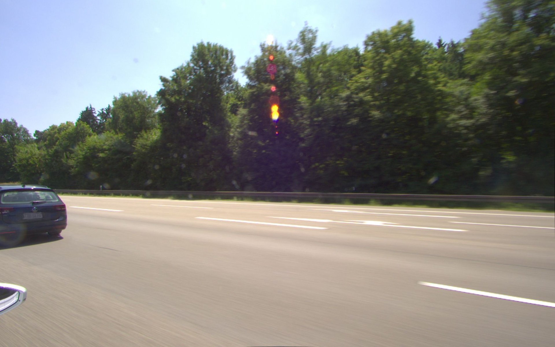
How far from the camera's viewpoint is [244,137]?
28.9 meters

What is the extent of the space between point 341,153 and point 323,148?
8.10 feet

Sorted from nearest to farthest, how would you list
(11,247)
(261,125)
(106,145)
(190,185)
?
(11,247) → (261,125) → (190,185) → (106,145)

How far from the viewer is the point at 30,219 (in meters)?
6.09

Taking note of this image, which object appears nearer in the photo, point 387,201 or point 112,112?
point 387,201

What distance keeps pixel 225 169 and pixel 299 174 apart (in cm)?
962

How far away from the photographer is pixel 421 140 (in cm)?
2308

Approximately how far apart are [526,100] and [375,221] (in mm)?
16441

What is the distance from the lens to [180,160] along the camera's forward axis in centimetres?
3570

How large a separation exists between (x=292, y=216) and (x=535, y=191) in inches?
683

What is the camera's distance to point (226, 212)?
554 inches

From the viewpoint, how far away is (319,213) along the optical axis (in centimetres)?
1351

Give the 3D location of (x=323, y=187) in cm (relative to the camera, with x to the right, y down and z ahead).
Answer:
(420, 74, 2626)

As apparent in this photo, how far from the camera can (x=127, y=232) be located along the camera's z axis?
856cm

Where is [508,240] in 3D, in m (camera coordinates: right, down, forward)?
(5.91, 1.52, 7.27)

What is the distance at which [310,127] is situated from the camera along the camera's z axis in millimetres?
25475

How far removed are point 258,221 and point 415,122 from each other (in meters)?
18.3

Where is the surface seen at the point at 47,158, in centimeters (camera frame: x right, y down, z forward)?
(-4392, -372, 5419)

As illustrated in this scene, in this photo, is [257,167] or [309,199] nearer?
[309,199]

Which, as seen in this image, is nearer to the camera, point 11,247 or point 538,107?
point 11,247

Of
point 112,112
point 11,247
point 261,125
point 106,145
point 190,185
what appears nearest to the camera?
point 11,247

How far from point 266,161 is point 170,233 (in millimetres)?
20844

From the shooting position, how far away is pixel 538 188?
1849cm
